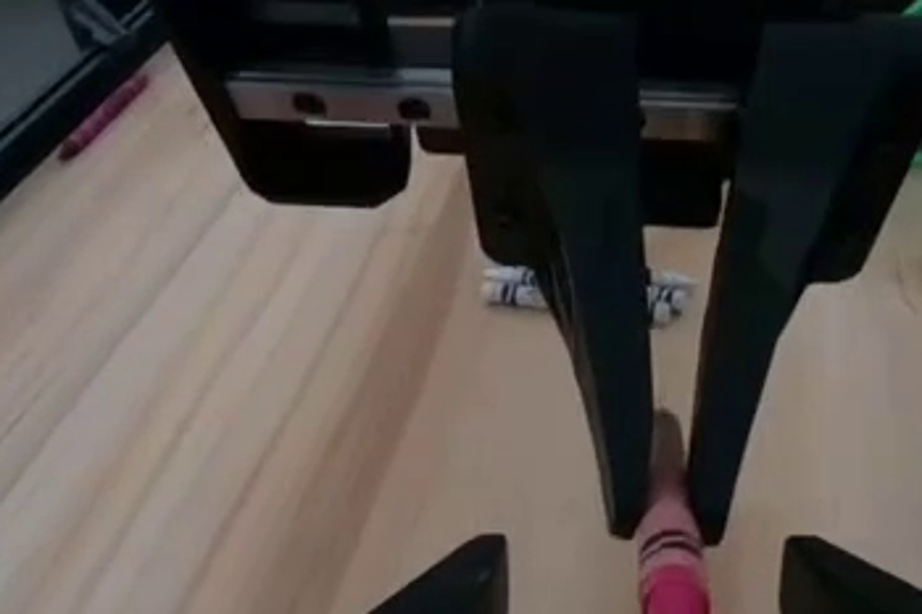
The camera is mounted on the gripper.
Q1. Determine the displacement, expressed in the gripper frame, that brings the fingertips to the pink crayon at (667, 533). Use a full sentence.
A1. The fingertips will meet the pink crayon at (667, 533) after a gripper-frame move of 0.0 inches right, 0.2 inches up and 0.1 inches forward.

